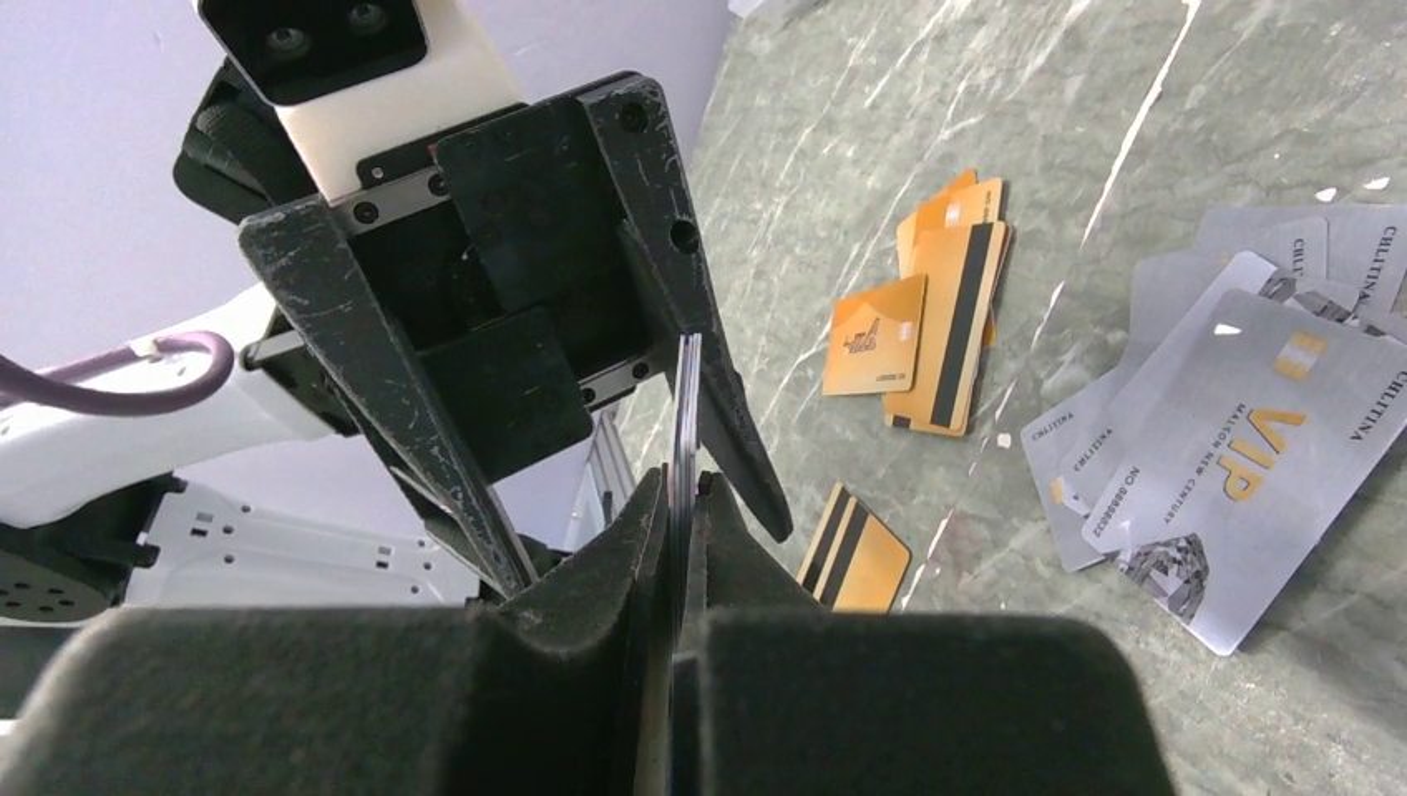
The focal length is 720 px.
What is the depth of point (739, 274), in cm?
54.2
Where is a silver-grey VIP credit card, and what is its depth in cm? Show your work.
Position in the image: (1276, 422)
Edge pixels: (1142, 586), (1341, 325)
Size in the image = sqrt((1341 - 1142)^2 + (586 - 325)^2) = 328 px
Actual size ≈ 8.5 cm
Depth = focal length * actual size / size in the image = 720 * 8.5 / 328 = 18.7 cm
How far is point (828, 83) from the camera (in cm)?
45.8
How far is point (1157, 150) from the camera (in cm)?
23.3
